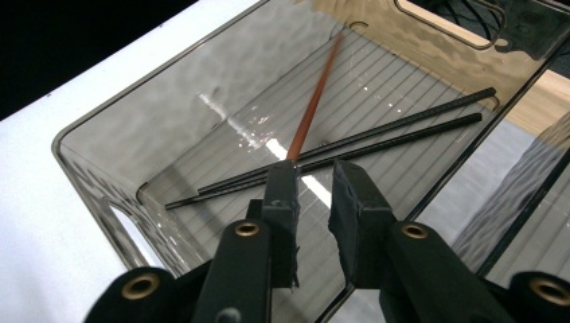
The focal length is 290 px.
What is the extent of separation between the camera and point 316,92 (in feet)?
0.810

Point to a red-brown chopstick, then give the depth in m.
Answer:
(316, 101), 0.242 m

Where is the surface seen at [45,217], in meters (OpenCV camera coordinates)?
(-0.178, 0.042, 0.216)

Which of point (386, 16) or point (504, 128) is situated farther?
point (386, 16)

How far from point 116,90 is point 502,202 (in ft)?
1.012

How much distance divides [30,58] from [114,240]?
0.278 m

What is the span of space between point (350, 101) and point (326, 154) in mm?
54

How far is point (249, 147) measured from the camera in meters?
0.228

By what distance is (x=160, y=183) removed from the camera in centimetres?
22.0

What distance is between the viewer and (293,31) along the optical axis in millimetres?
232

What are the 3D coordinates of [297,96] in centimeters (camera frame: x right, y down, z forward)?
(1.1, -5.5, 24.7)

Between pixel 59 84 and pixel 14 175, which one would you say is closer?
pixel 14 175

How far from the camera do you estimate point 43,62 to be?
0.970ft

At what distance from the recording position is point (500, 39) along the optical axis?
20.1cm

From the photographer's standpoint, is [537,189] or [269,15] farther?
[269,15]

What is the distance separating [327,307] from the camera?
6.72 inches

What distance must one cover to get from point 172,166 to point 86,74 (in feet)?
0.489

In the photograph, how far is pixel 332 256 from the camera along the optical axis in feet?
0.605
